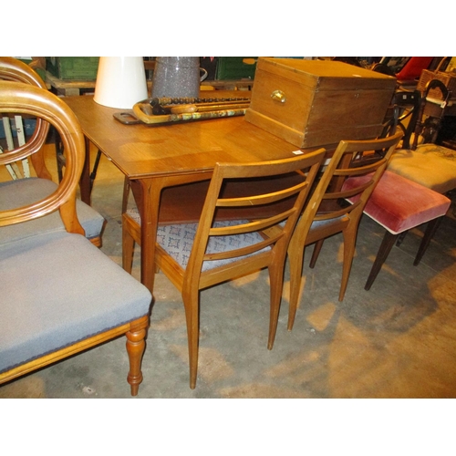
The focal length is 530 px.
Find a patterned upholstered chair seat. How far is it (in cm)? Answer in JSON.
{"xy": [187, 235], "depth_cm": 199.9}
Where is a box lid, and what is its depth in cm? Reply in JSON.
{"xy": [325, 74], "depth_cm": 197.1}
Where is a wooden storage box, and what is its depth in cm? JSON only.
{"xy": [318, 101], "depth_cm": 197.2}
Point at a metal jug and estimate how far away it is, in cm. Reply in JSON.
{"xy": [177, 77], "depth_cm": 215.9}
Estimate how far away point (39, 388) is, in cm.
194.7
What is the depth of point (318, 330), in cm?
236.5
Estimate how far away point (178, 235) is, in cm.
199.4
